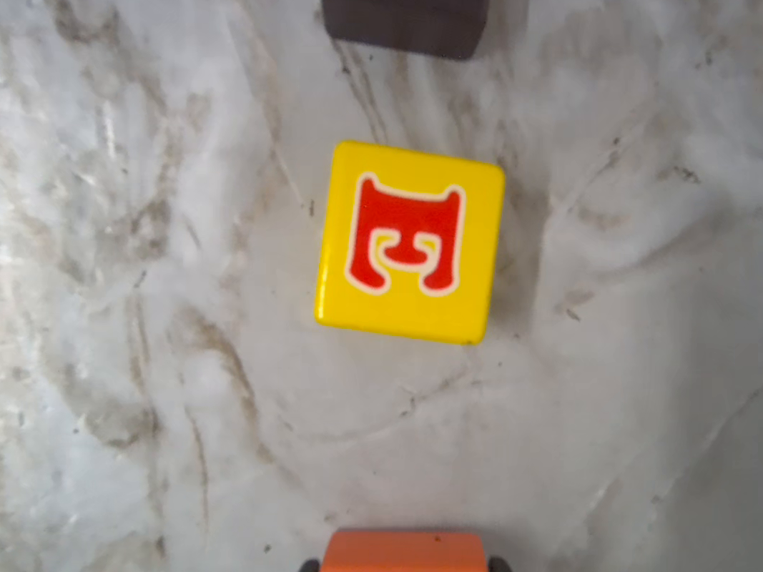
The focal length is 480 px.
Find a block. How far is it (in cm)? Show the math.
Position in the image: (412, 220)
Endpoints: (324, 232), (495, 254)
Size in pixels = √((495 - 324)² + (254 - 232)²) = 172 px
True size ≈ 2.8 cm
Distance from the camera = focal length · true size / size in pixels = 480 · 2.8 / 172 = 7.8 cm
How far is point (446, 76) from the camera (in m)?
0.098
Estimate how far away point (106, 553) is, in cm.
9.5
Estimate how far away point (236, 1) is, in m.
0.094
